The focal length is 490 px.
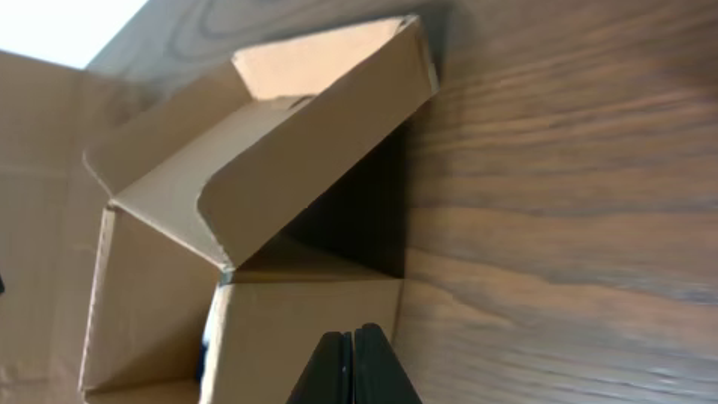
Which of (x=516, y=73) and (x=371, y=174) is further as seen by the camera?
(x=371, y=174)

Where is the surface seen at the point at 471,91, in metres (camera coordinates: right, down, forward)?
(0.053, -0.053, 0.231)

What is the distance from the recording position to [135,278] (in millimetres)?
334

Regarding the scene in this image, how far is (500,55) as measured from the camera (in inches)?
8.72

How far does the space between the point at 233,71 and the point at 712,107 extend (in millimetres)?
307

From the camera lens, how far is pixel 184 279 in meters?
0.355

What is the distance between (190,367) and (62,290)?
0.650 metres

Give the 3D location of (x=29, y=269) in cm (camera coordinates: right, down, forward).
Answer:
(-61.2, 12.5, 89.7)

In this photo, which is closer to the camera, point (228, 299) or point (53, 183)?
point (228, 299)

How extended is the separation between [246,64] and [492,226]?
0.230 metres

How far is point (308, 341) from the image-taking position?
0.704 feet

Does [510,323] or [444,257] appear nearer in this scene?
[510,323]

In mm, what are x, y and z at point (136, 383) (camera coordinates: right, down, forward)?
(-158, 129, 348)

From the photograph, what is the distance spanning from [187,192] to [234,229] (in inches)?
3.90

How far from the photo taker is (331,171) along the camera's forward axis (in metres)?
0.209

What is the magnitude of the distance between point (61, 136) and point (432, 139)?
92.4 centimetres

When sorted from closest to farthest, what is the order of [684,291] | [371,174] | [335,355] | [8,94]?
1. [335,355]
2. [684,291]
3. [371,174]
4. [8,94]

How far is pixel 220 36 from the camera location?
0.454m

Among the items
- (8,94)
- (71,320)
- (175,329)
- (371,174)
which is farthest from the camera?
(8,94)

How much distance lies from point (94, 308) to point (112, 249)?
41mm

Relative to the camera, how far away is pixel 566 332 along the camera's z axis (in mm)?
188

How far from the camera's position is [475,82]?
230mm

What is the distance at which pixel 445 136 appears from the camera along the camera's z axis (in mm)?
241
